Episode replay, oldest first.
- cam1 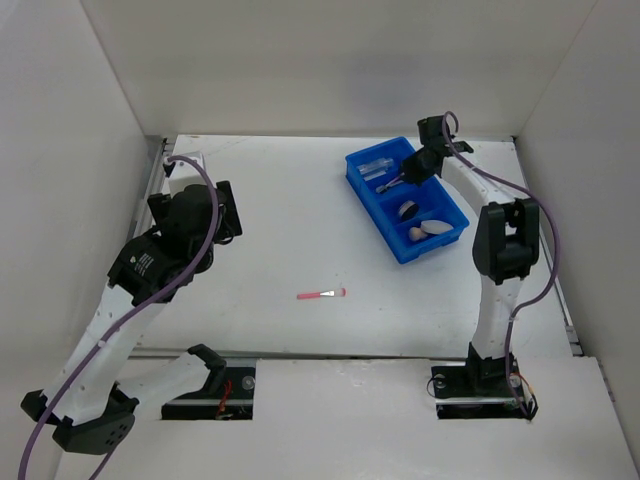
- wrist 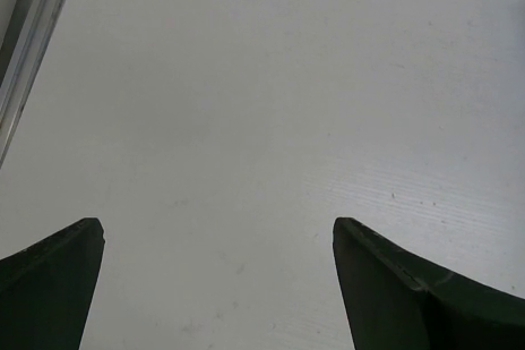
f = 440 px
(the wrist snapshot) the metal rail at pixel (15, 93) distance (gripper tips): 44.5 cm.
